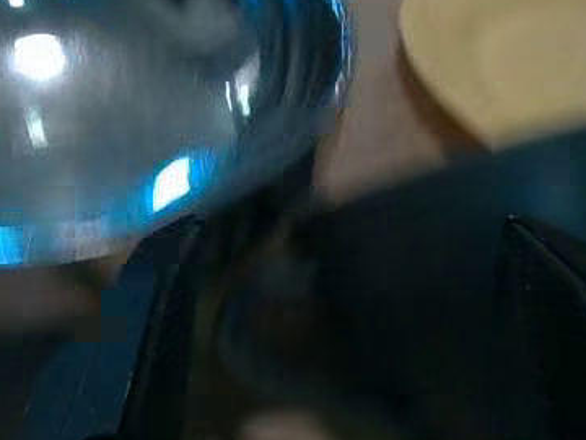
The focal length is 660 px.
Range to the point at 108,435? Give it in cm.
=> 6.6 cm.
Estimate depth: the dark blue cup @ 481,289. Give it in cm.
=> 11.6 cm.
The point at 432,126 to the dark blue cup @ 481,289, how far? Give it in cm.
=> 12.7 cm.
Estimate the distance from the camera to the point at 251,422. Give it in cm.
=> 15.5 cm.
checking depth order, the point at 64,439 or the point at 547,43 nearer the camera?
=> The point at 64,439.
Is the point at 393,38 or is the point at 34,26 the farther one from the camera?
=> The point at 393,38.
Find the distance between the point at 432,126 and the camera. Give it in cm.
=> 23.3 cm.
